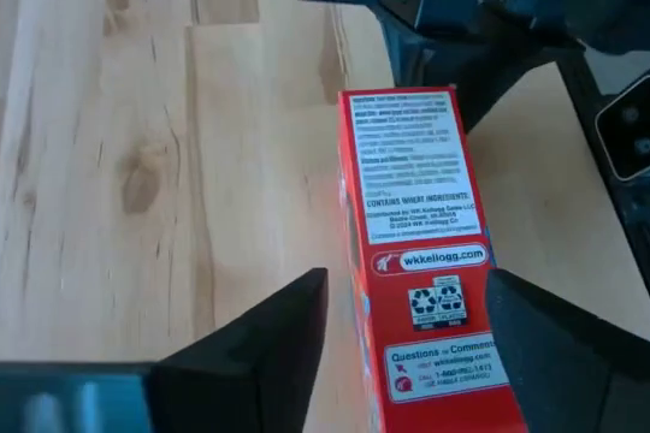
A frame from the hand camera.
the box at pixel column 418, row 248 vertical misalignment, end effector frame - up by 0.6 cm
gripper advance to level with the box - 1.3 cm
